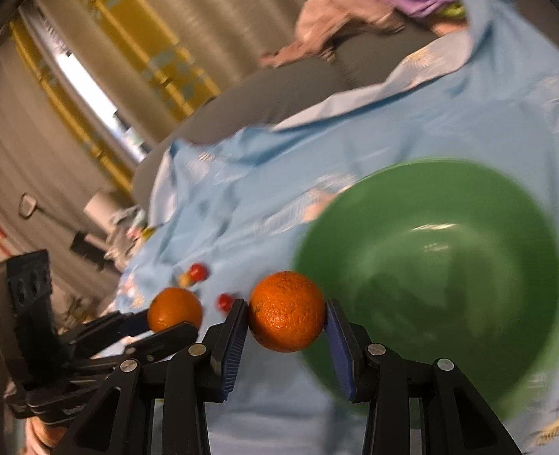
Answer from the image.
Taking depth into account, what's the distance between point (214, 144) and point (433, 365)?

58.4 cm

Depth ordering question: point (367, 276) in front of point (433, 365) relative to the camera? True or false?

False

Range to point (130, 249)?

75.4 cm

